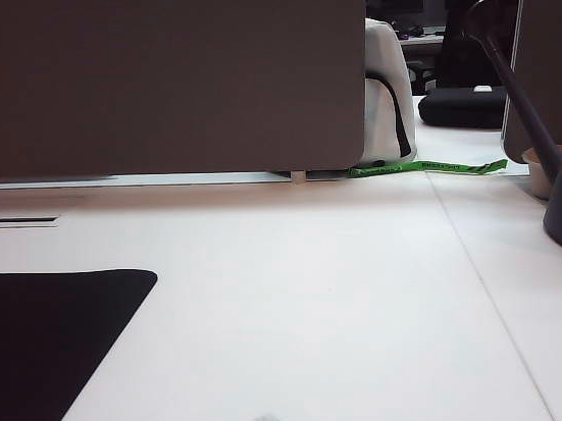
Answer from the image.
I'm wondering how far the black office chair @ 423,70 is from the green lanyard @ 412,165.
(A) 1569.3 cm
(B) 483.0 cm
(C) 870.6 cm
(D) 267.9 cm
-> D
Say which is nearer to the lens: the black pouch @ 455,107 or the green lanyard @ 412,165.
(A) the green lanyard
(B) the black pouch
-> A
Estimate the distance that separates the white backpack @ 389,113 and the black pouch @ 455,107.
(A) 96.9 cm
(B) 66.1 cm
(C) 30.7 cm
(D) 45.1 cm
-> C
